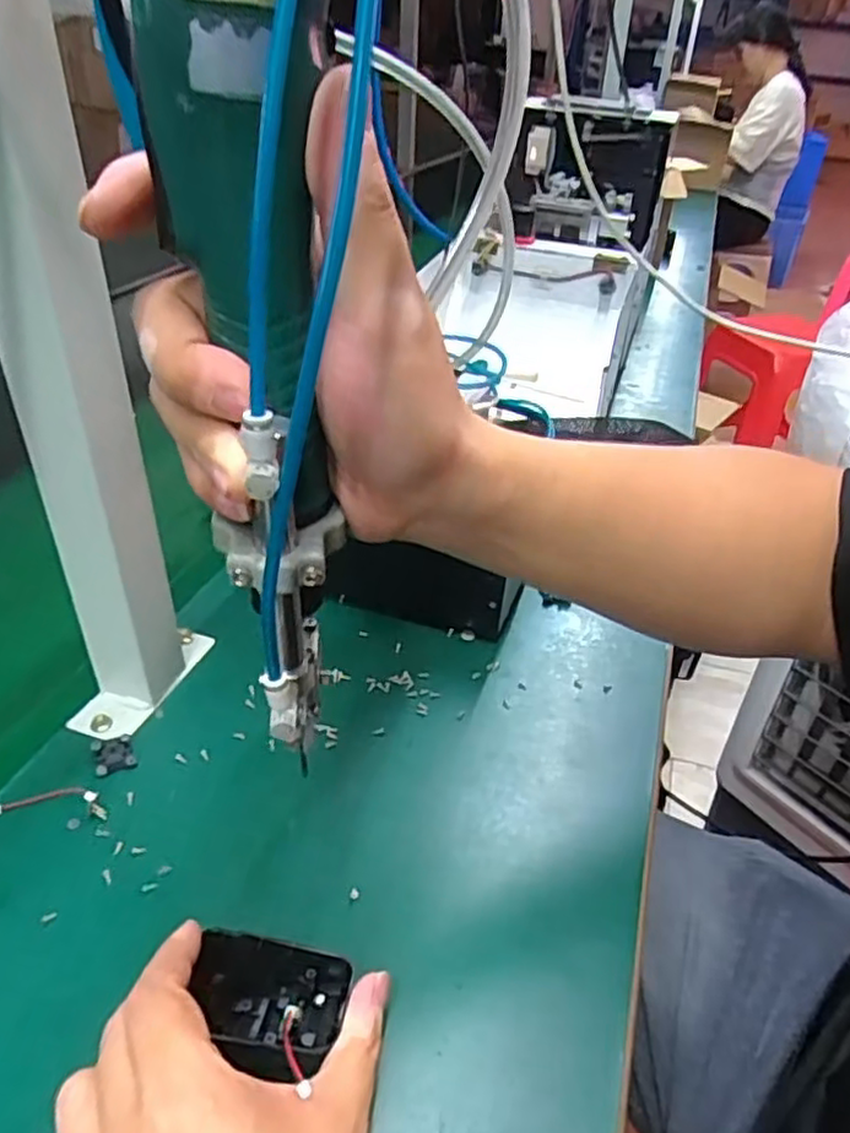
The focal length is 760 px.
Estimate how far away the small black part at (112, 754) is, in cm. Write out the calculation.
Opposite edges: (94, 761), (134, 750)
True span ≈ 2.4 cm
Span in pixels = √((134 − 94)² + (761 − 750)²) = 41 px
Depth = focal length × true span ÷ span in pixels = 760 × 2.4 ÷ 41 = 44.5 cm
